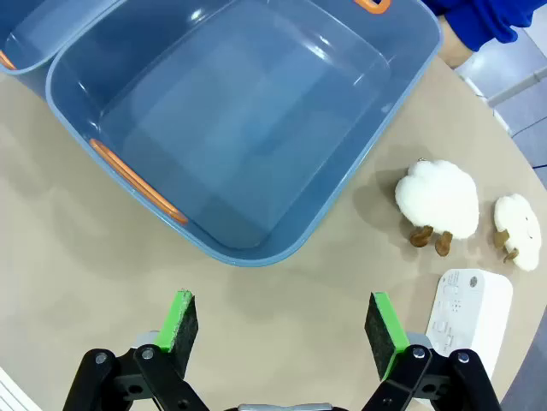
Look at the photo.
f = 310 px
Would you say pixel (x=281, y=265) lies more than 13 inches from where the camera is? no
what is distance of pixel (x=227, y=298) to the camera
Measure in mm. 244 millimetres
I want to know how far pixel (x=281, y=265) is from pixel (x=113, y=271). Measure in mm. 142 millimetres
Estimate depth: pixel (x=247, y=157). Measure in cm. 24.9 centimetres
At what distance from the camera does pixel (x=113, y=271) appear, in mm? 230 millimetres
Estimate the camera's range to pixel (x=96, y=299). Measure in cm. 22.4 centimetres
